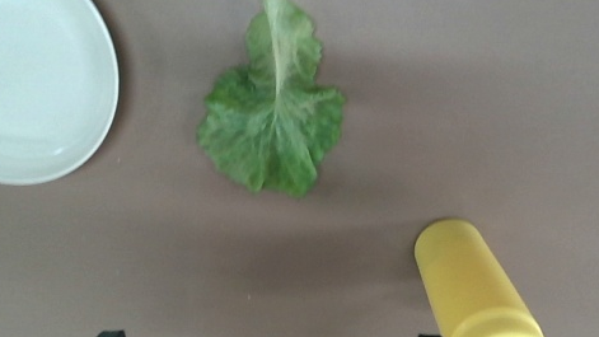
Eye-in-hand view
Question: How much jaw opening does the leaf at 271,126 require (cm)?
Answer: Approximately 10.9 centimeters

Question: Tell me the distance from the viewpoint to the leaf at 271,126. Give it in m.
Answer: Approximately 0.413 meters

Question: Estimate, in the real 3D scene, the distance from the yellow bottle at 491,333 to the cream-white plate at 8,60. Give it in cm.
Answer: Approximately 42.6 centimeters

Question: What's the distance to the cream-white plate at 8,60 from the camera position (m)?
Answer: Approximately 0.409 meters

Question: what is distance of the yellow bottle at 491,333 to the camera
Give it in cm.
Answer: Approximately 30.3 centimeters

